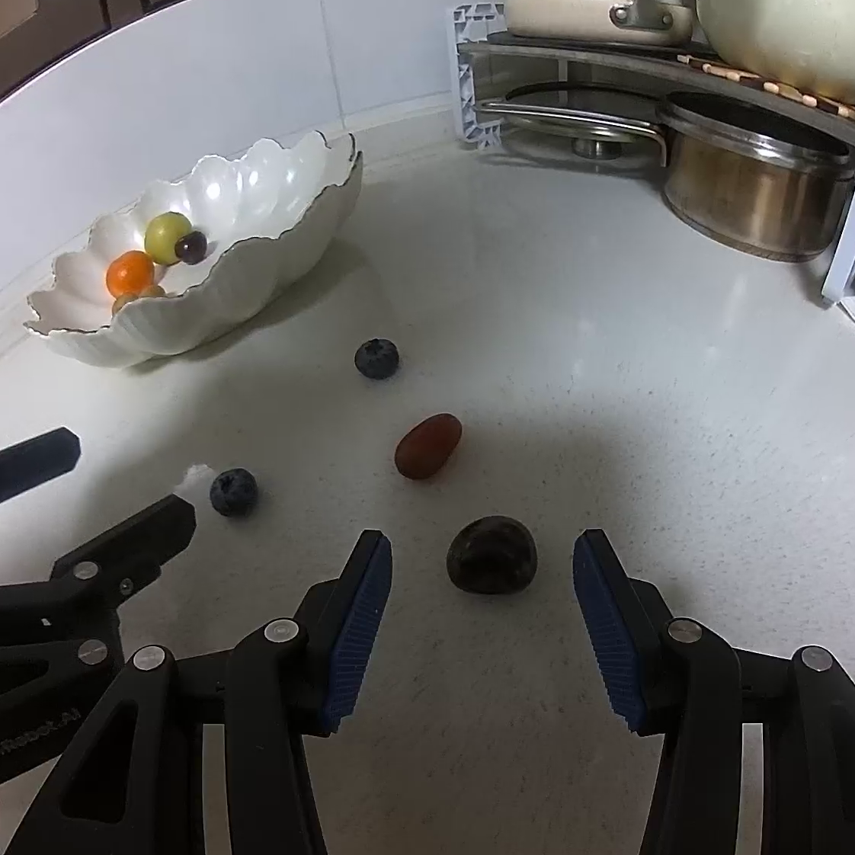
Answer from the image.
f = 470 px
How wide is the reddish oval fruit at pixel (427, 446) where the fingers would close on it?
Answer:
0.019 m
whats closer to the camera the dark round fruit at pixel (490, 556) or the reddish oval fruit at pixel (427, 446)
Answer:
the dark round fruit
From the image, estimate how long the reddish oval fruit at pixel (427, 446) really is.
Answer:
0.032 m
Would the dark round fruit at pixel (490, 556) make it through a 0.04 m-wide passage?
Answer:
yep
the depth at the bowl at pixel (270, 209)?
Answer:
0.363 m
How far away does the blueberry at pixel (232, 494) sit from the point where this was shot?
Answer:
0.174 m
